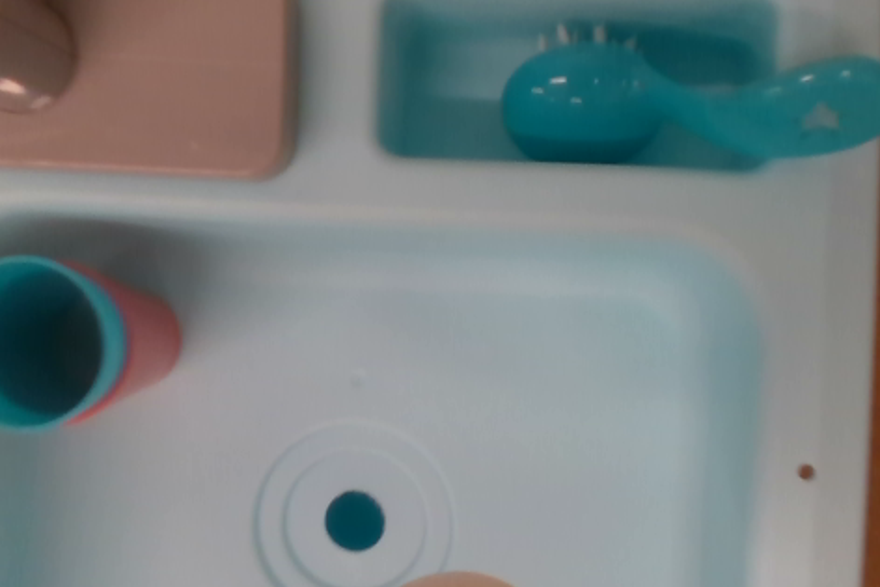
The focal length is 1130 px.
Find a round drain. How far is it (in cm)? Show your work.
Pixel: (355, 507)
Edge pixels: (266, 569), (434, 464)
Span in pixels = sqrt((434 - 266)**2 + (569 - 464)**2) = 198 px
Real span ~ 5.9 cm
Distance from the camera = focal length * real span / span in pixels = 1130 * 5.9 / 198 = 33.7 cm
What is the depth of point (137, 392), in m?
0.32
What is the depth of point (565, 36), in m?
0.28
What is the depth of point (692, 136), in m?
0.28
